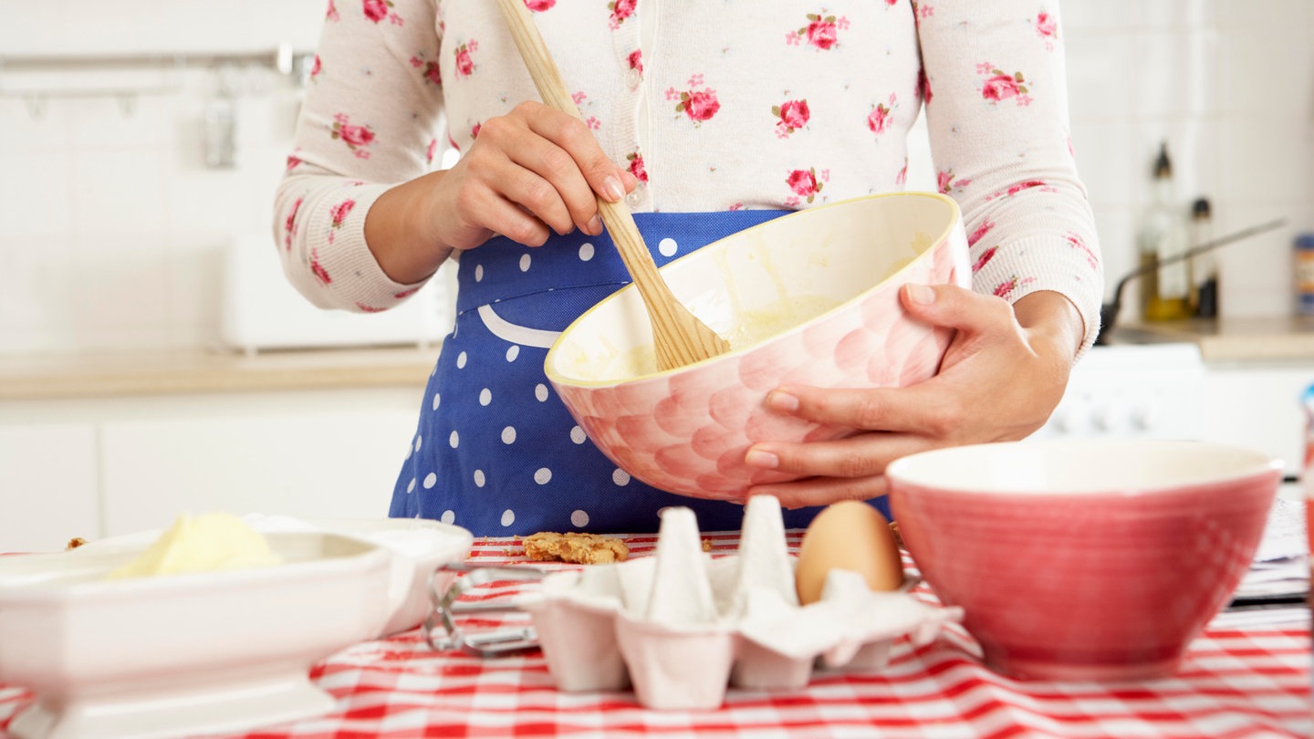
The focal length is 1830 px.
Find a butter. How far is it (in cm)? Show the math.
Pixel: (202, 548)
Edges: (107, 577), (265, 539)
Span in the image = √((265 - 107)² + (577 - 539)²) = 163 px
Actual span ≈ 6.9 cm
Distance from the camera = focal length · actual span / span in the image = 1830 · 6.9 / 163 = 77.5 cm
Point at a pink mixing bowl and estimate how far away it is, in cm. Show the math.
Pixel: (773, 336)
Edges: (588, 434), (962, 229)
Span in the image = √((962 - 588)² + (434 - 229)²) = 426 px
Actual span ≈ 23.0 cm
Distance from the camera = focal length · actual span / span in the image = 1830 · 23.0 / 426 = 98.8 cm
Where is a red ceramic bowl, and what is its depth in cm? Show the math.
Pixel: (1083, 546)
Edges: (910, 546), (1256, 546)
Span in the image = 1256 - 910 = 346 px
Actual span ≈ 14.6 cm
Distance from the camera = focal length · actual span / span in the image = 1830 · 14.6 / 346 = 77.2 cm
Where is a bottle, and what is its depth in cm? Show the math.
Pixel: (1163, 247)
Edges: (1161, 145), (1166, 319)
Span in the image = √((1166 - 1161)² + (319 - 145)²) = 174 px
Actual span ≈ 29.8 cm
Distance from the camera = focal length · actual span / span in the image = 1830 · 29.8 / 174 = 313.4 cm
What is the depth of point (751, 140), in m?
1.315
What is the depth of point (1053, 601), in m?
0.764
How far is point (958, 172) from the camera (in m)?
1.373
